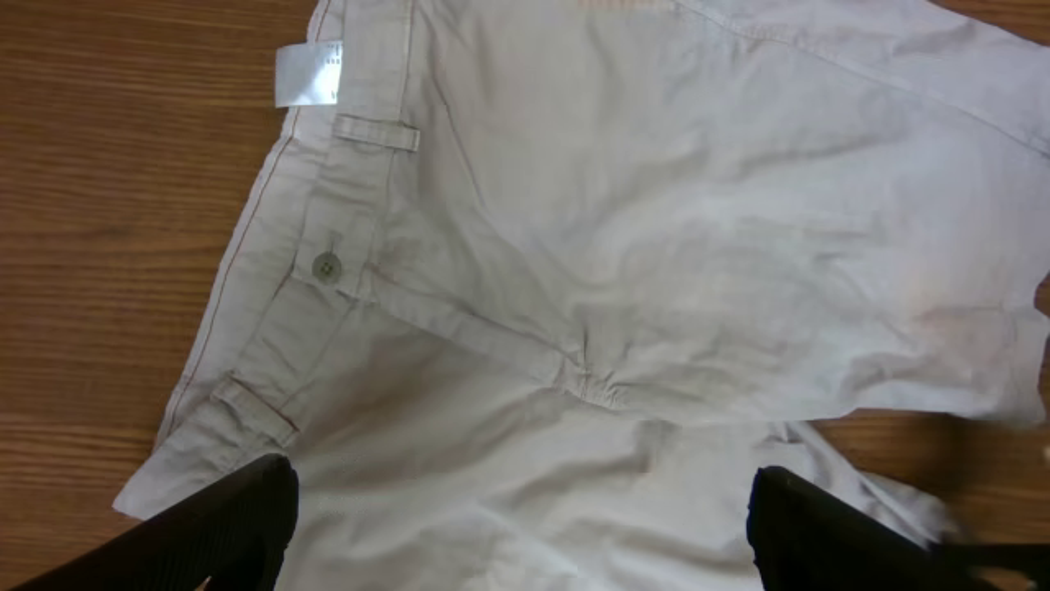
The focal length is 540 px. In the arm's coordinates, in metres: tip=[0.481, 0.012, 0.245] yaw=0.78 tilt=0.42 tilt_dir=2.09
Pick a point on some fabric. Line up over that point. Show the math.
Fabric: at (643, 229)
Spot straight below the gripper: (481, 327)
Gap right in the picture ≈ 0.106 m
Gap up in the picture ≈ 0.065 m
Picture right, in the arm's axes = (cos(yaw), sin(yaw)) = (cos(0.78), sin(0.78)) = (0.711, 0.703)
Picture up, in the arm's axes = (-sin(yaw), cos(yaw)) = (-0.703, 0.711)
Move = gap right × picture right + gap up × picture up = 0.106 × (0.711, 0.703) + 0.065 × (-0.703, 0.711) = (0.030, 0.121) m
Goal = tip + move = (0.481, 0.012) + (0.030, 0.121) = (0.511, 0.133) m
Length of the move = √(0.030² + 0.121²) = 0.125 m
Already lined up (within 0.02 m)? 0.125 ≥ 0.02, so no
